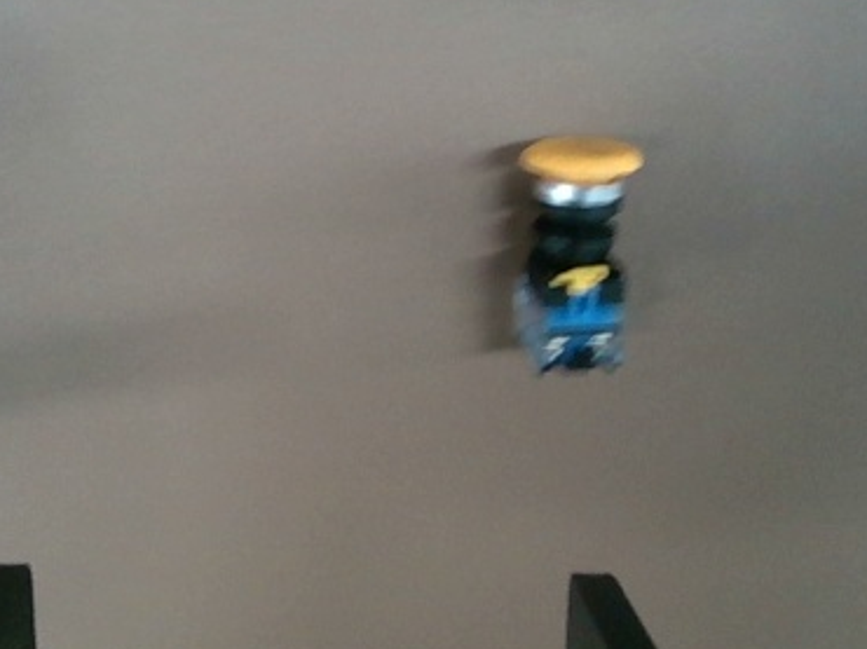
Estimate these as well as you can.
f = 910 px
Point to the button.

[575, 251]

